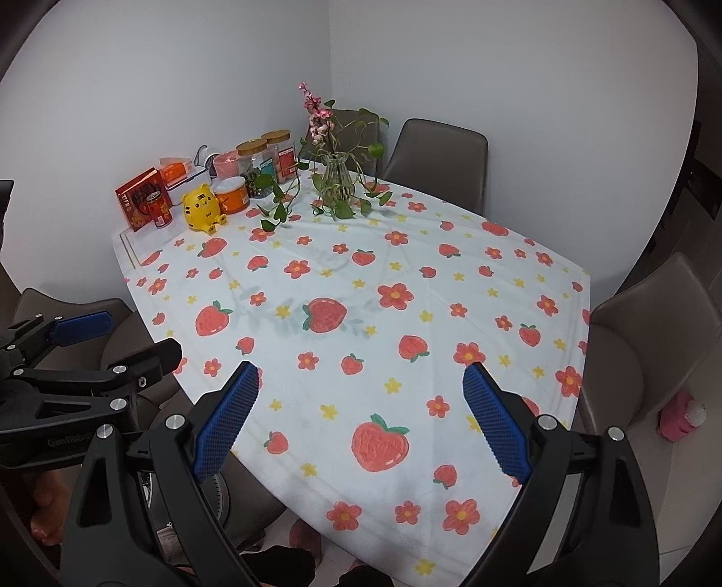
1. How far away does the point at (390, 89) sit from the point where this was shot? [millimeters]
1071
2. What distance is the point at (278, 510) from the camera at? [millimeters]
483
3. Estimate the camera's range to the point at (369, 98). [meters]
1.170
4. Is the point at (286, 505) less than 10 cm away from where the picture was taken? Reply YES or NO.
NO
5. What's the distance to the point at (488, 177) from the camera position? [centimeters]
107.4
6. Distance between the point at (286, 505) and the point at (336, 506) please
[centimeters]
6.7
